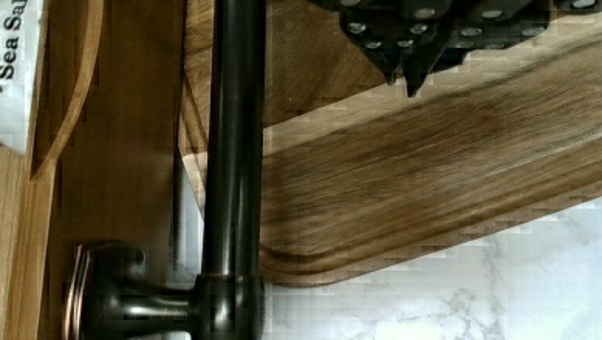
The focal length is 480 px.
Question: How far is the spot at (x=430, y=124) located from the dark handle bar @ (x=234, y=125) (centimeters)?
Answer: ~11.0 cm

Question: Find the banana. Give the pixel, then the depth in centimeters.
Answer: Banana not visible

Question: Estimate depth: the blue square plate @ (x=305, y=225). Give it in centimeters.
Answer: Not found

